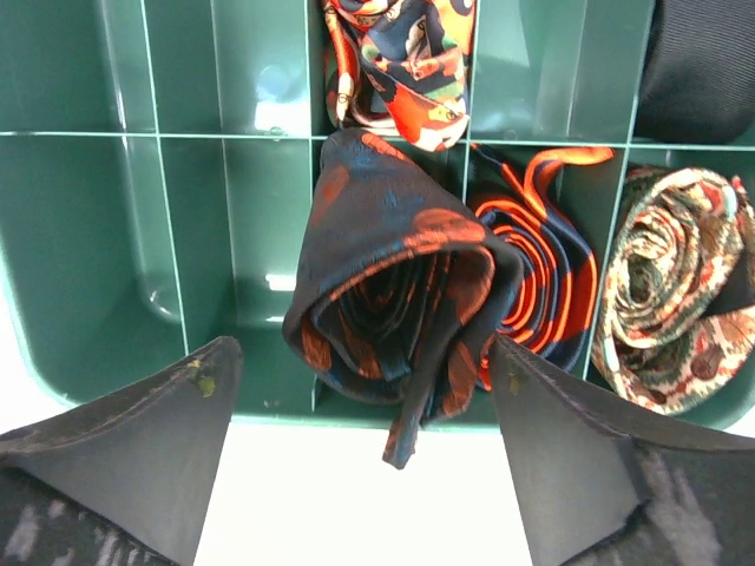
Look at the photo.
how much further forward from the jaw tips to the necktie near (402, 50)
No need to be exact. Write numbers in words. nine centimetres
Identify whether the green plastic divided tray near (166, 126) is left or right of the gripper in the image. left
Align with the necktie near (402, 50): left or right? right
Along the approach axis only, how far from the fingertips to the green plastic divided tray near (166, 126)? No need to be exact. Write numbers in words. nine centimetres
